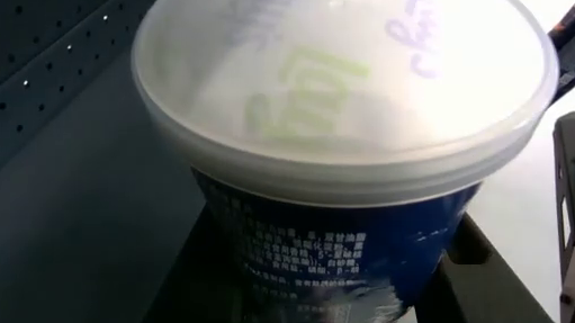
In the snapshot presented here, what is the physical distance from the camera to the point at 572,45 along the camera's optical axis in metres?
0.402

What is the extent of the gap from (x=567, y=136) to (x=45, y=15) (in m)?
0.637

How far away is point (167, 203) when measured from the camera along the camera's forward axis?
10.93 inches

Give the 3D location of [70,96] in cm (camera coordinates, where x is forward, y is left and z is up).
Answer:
(34.2, 19.8, 5.9)

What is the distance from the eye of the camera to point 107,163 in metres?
0.297

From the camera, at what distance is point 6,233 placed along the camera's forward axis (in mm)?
259

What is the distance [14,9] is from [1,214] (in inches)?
5.81

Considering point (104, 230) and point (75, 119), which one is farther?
point (75, 119)

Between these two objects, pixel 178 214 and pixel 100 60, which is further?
pixel 100 60

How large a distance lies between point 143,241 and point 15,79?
0.163 meters

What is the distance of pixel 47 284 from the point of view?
0.781 feet

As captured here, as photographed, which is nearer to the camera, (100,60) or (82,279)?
(82,279)

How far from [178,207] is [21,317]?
0.112 meters

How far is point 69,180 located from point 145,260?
0.313 feet

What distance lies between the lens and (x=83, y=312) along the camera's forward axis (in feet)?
0.751

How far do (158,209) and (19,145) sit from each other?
133 millimetres

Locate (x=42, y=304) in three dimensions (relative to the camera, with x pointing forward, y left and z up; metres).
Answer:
(0.231, 0.152, -0.089)

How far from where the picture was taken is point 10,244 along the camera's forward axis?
25.4 centimetres

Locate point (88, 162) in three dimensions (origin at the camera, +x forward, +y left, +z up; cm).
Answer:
(29.7, 15.8, -0.1)

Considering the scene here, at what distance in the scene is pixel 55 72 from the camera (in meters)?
0.322

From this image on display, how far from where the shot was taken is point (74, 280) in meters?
0.240
